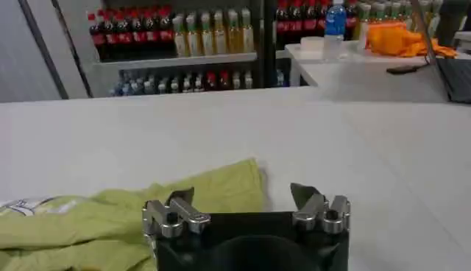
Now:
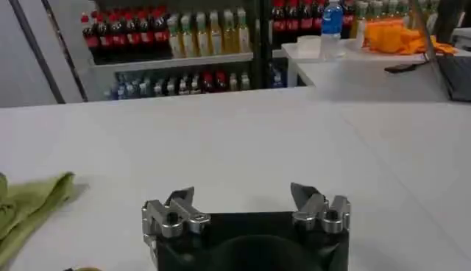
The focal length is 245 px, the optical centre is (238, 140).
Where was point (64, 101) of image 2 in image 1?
[68, 97]
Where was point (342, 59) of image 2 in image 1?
[344, 60]
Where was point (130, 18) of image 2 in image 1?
[136, 16]
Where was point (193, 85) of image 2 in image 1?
[197, 83]
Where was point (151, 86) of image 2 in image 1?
[155, 84]
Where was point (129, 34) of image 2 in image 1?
[134, 33]
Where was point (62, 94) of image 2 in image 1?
[67, 90]
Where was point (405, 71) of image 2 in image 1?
[406, 73]
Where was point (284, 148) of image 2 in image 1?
[287, 144]
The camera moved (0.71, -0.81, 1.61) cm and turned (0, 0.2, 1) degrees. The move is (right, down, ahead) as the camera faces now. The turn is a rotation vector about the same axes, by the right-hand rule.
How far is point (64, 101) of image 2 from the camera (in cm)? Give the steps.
Match in image 1: (68, 97)
Lens distortion: small
Corrected for the turn = (68, 97) rotated by (0, -0.2, -1) degrees = (66, 100)
Shift in x = 66 - 64 = 2 px, too small to triangulate
Depth by eye ≈ 202.8 cm
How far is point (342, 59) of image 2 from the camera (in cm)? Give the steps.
Match in image 1: (344, 60)
Lens distortion: small
Corrected for the turn = (344, 60) rotated by (0, -0.2, -1) degrees = (342, 58)
Shift in y = 58 - 59 = -1 px, too small to triangulate
Depth by eye ≈ 86.2 cm
